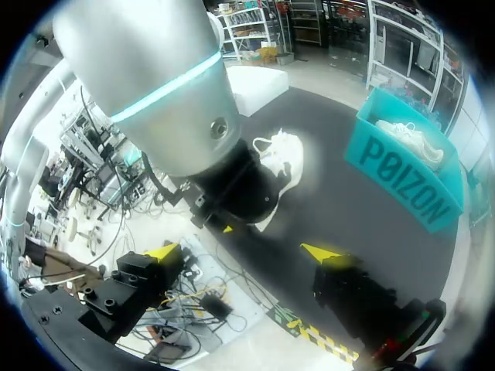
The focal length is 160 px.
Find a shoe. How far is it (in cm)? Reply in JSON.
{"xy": [282, 158], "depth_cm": 36.6}
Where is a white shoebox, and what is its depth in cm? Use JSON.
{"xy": [257, 85], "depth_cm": 55.0}
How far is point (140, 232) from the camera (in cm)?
138.4
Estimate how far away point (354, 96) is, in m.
1.694
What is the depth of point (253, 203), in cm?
17.2
